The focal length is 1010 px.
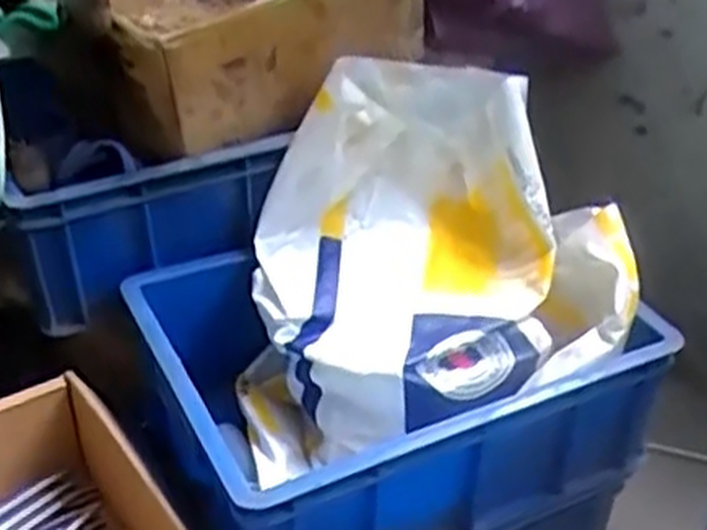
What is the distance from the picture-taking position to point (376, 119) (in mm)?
911

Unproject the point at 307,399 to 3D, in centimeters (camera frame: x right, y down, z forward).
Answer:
(-3.9, 11.5, 87.0)

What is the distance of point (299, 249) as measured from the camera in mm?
914

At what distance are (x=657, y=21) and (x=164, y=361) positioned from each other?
0.717m

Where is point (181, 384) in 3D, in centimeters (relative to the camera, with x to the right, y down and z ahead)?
(-13.1, 9.1, 77.3)

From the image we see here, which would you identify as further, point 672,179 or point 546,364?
point 672,179

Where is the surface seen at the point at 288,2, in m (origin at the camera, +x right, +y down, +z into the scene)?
(-0.052, -0.210, 0.809)

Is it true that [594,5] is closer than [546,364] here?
No

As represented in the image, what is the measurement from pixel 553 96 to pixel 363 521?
702mm

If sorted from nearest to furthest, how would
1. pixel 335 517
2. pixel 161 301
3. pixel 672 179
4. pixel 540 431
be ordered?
pixel 335 517
pixel 540 431
pixel 161 301
pixel 672 179

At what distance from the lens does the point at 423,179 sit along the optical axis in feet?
3.325

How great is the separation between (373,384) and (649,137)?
58.0 centimetres

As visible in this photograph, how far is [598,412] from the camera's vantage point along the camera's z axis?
32.48 inches

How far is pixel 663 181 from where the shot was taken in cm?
121.4

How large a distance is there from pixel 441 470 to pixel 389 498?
0.047 metres

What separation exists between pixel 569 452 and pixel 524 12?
0.489 meters

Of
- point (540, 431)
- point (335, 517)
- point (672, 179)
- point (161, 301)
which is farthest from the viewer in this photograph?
point (672, 179)

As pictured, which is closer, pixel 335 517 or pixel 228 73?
pixel 335 517

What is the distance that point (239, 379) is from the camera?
0.949m

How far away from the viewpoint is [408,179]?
3.304 feet

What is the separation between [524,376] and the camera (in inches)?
32.93

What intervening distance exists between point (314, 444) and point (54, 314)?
26.2 centimetres

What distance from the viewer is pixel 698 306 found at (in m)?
1.270
